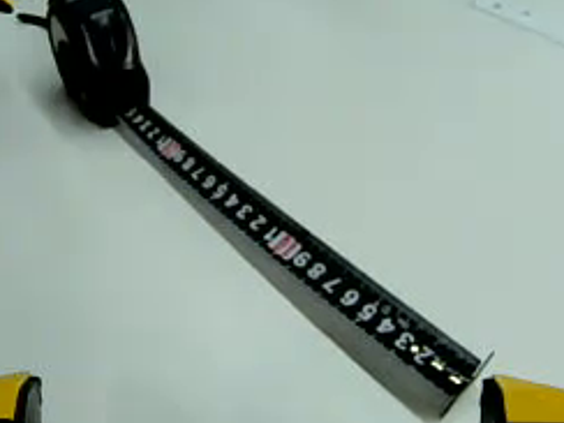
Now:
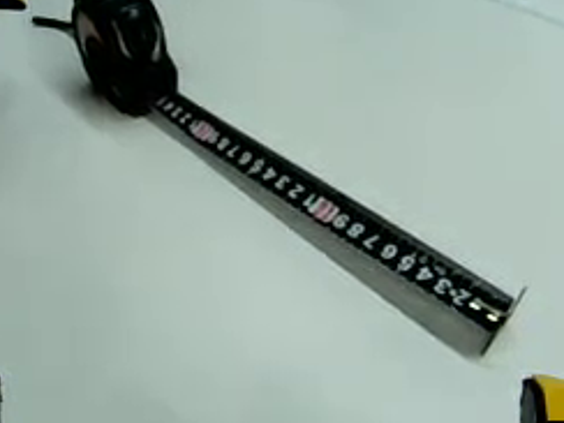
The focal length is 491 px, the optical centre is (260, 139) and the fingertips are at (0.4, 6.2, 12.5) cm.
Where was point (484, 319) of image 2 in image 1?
[446, 382]
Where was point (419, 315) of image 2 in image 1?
[377, 371]
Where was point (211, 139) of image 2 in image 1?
[177, 158]
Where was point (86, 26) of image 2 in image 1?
[58, 30]
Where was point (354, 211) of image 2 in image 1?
[317, 249]
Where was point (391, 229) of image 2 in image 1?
[354, 273]
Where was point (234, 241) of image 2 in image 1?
[193, 266]
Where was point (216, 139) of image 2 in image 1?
[181, 158]
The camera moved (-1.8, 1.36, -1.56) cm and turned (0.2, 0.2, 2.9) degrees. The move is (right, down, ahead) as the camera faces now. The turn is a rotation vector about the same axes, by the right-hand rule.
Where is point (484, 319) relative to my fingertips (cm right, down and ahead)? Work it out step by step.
In image 1: (446, 382)
Lens distortion: too large to triangulate
Estimated depth ≈ 17.3 cm
Right of the camera ≈ 9.0 cm
Down from the camera ≈ 7.2 cm
Offset = (right, down, depth) - fingertips = (9.0, 7.2, 17.3) - (0.4, 6.2, 12.5) = (8.6, 1.0, 4.8) cm
Between the fingers? no
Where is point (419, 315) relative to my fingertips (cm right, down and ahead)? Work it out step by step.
In image 1: (377, 371)
Lens distortion: too large to triangulate
Estimated depth ≈ 19.3 cm
Right of the camera ≈ 6.8 cm
Down from the camera ≈ 7.5 cm
Offset = (right, down, depth) - fingertips = (6.8, 7.5, 19.3) - (0.4, 6.2, 12.5) = (6.4, 1.3, 6.8) cm
Between the fingers? no
